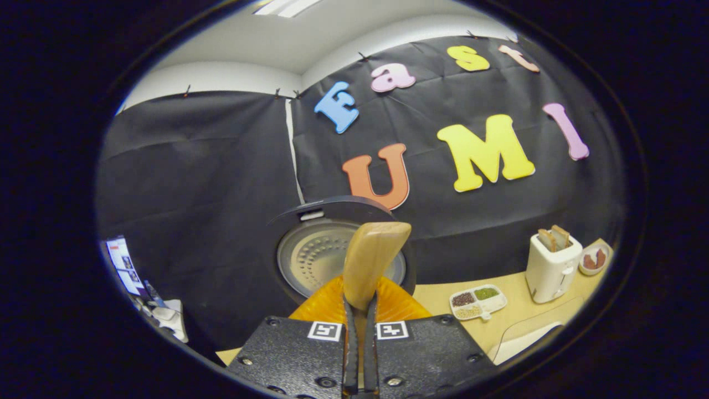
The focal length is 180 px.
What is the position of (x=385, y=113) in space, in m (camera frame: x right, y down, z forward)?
(0.137, -0.478, 0.736)

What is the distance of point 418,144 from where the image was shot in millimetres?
681

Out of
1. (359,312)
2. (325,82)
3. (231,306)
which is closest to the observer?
(359,312)

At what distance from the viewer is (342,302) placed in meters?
0.093

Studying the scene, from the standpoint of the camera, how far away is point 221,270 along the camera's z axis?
627mm

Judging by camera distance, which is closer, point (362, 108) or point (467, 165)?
point (467, 165)

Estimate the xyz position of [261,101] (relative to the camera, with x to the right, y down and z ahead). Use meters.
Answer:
(-0.679, -0.825, 0.951)

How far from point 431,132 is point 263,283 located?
115.4cm

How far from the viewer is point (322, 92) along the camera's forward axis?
0.863 metres

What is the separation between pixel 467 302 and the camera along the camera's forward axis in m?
0.365

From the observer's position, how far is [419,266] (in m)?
0.681

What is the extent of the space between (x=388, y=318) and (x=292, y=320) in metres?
0.049

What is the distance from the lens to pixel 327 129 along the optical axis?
0.868m

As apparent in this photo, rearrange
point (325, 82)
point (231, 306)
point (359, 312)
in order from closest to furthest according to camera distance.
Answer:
point (359, 312) → point (231, 306) → point (325, 82)

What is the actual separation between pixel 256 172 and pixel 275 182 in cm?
13.6

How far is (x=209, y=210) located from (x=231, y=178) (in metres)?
0.233

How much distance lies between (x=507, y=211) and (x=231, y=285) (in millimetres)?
1280

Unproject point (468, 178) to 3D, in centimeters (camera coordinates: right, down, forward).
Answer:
(43.2, -10.5, 58.5)

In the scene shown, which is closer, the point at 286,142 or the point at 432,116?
the point at 432,116

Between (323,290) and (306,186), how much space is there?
875mm

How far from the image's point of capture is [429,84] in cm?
61.8

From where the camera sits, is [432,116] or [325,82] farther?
[325,82]

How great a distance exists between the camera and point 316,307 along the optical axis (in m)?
0.086
